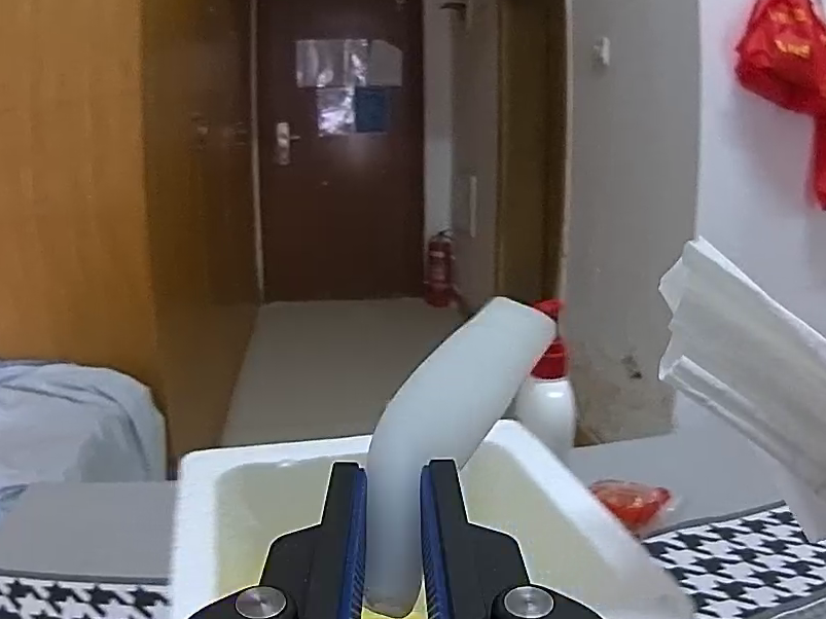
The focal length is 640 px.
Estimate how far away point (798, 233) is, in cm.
141.2
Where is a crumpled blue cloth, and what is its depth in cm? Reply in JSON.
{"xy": [6, 434], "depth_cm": 110.6}
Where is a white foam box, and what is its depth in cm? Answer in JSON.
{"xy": [611, 550], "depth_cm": 22.6}
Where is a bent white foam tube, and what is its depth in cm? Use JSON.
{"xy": [452, 387], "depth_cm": 13.7}
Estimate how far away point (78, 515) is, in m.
0.505
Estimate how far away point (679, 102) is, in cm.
138.6
